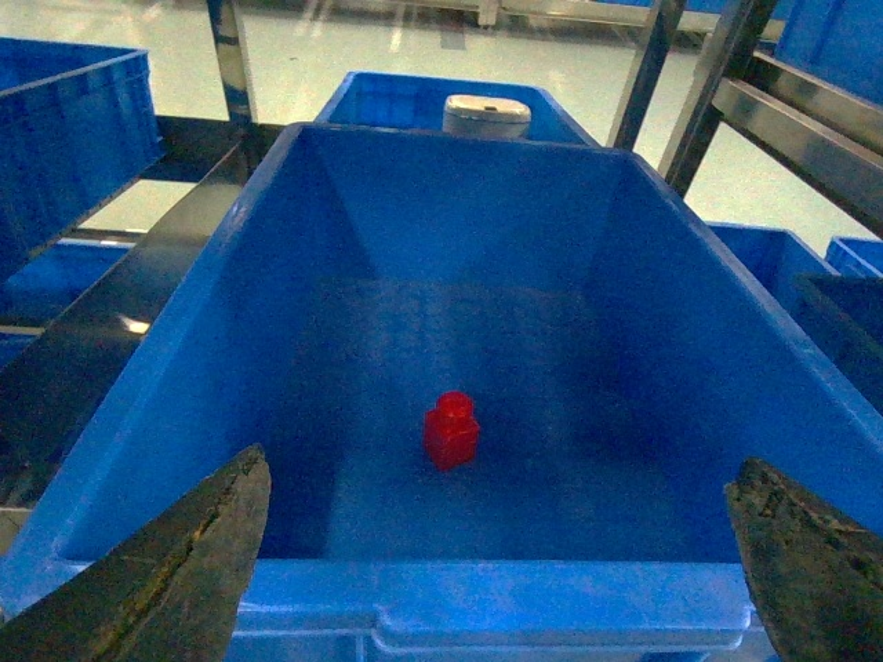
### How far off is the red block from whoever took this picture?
40.5 cm.

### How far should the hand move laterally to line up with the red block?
1.4 cm left.

